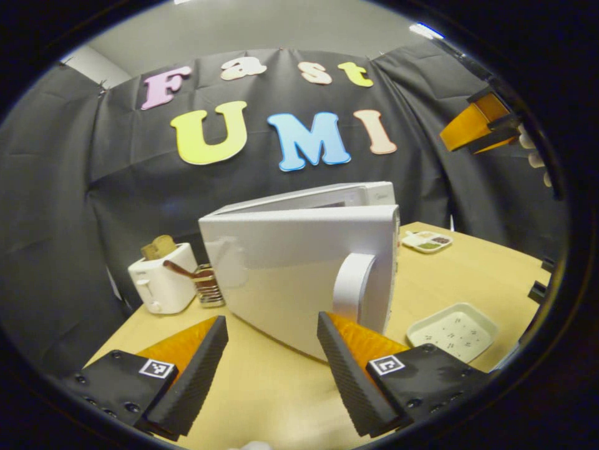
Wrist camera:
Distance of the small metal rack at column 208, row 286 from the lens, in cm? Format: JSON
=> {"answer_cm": 46.7}
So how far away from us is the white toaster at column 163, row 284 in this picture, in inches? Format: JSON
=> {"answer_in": 15.8}
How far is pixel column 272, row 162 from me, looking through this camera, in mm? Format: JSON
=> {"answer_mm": 800}
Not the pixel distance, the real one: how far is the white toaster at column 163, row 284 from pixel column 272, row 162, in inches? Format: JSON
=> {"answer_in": 26.2}
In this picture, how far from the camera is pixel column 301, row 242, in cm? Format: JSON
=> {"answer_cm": 19.6}
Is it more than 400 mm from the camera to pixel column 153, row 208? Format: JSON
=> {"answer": true}
